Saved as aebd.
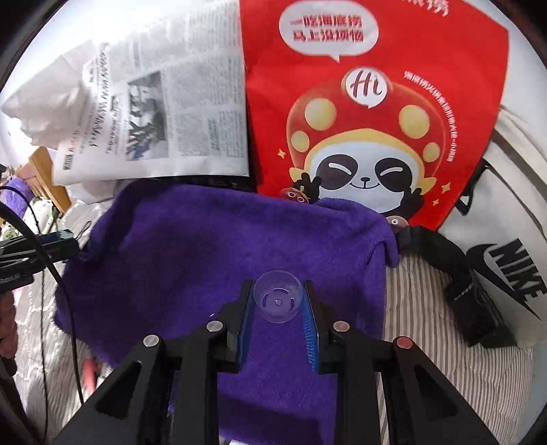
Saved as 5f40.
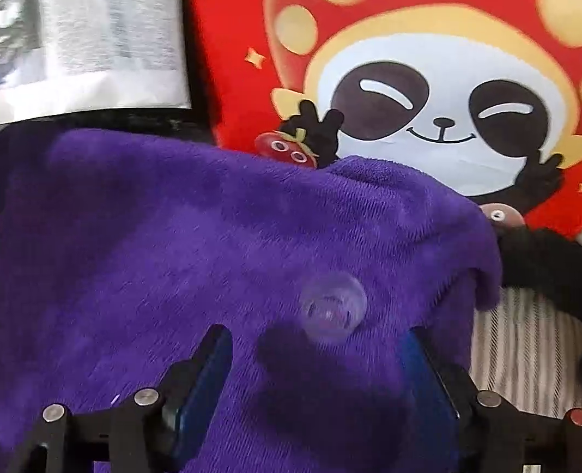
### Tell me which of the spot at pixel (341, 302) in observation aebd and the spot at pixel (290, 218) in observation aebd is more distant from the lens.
spot at pixel (290, 218) in observation aebd

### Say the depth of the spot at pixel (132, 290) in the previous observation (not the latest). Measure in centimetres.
18.2

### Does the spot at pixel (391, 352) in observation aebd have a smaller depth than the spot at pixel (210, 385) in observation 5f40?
yes

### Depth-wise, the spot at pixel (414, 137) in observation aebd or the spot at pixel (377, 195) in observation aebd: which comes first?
spot at pixel (414, 137) in observation aebd

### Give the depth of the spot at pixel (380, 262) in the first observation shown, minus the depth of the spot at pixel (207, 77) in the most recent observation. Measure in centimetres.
2.5

